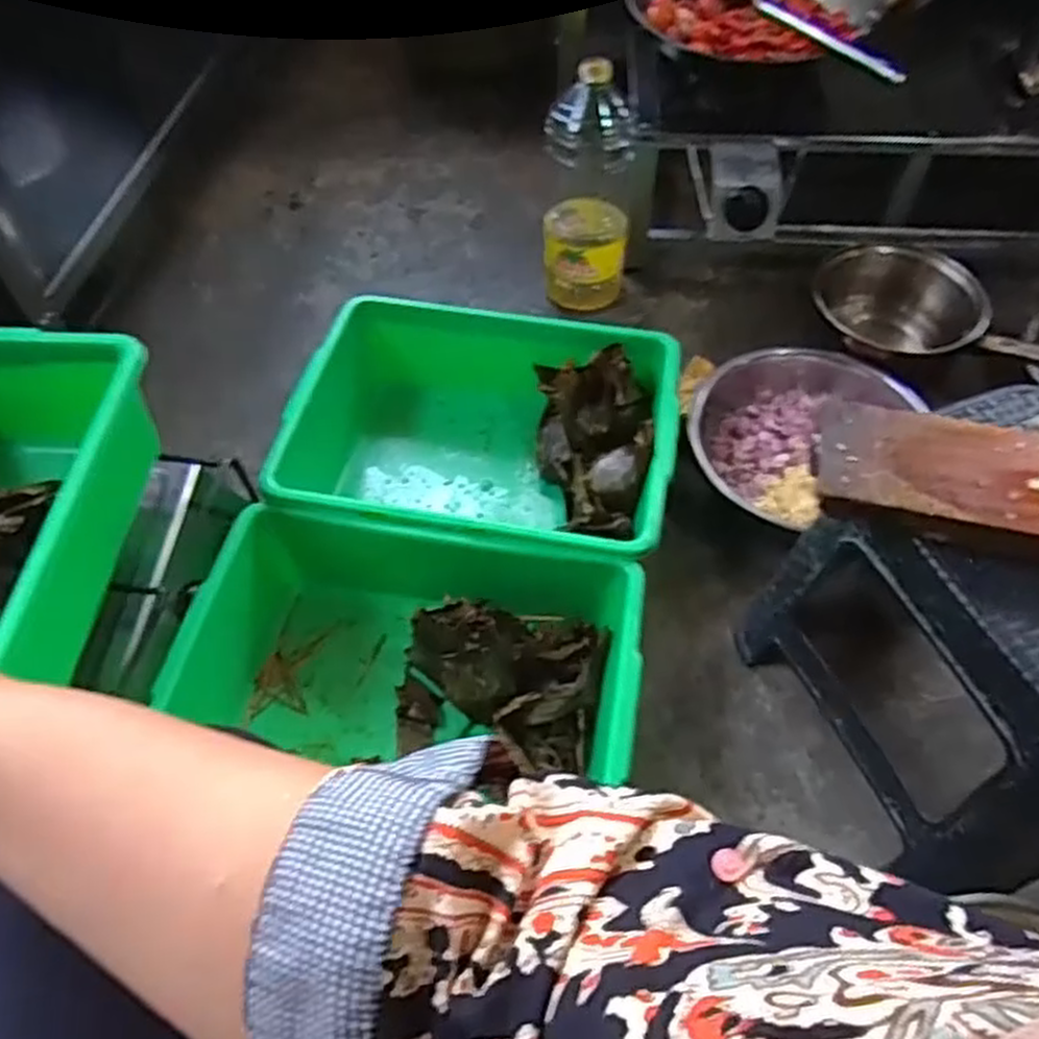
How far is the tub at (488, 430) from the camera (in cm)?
90.4
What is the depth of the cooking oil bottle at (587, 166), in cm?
104.3
